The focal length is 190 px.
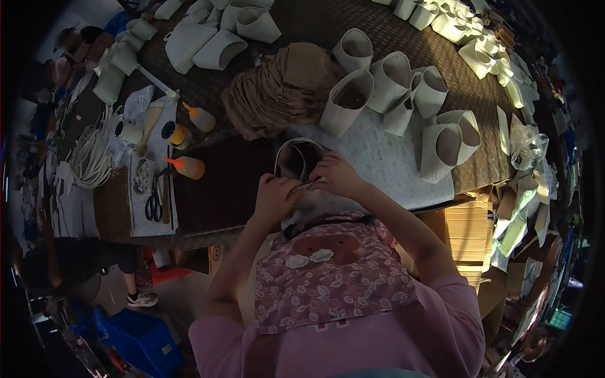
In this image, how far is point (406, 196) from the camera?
0.58 metres

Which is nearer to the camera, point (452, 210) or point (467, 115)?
point (467, 115)

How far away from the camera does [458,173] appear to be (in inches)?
22.95

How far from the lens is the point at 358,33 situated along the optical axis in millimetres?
486

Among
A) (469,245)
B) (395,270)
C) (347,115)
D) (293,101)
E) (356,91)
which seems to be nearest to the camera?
(395,270)

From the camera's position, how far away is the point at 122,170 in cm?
64.3

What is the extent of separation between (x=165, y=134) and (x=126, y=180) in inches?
15.65

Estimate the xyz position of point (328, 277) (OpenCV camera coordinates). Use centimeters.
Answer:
(3.9, 10.5, 23.1)

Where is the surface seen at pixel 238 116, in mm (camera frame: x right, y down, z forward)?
(-191, -251, 566)

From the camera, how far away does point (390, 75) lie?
0.54 meters

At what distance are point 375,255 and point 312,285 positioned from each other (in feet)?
0.35

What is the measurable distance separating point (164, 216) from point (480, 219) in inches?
57.51

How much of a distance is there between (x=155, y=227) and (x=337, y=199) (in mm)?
706

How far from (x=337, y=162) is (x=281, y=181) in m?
0.13

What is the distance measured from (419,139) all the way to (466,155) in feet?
0.63

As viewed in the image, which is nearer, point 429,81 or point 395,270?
point 395,270

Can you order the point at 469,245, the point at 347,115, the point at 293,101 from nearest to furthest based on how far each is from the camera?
the point at 347,115 < the point at 293,101 < the point at 469,245

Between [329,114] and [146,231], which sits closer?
[329,114]

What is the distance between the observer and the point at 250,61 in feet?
2.07

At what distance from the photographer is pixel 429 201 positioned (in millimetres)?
586

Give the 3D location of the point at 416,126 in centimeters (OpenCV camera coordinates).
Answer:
(44.2, -25.5, 59.3)

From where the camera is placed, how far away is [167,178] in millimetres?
610

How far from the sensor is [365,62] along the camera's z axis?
0.47 metres
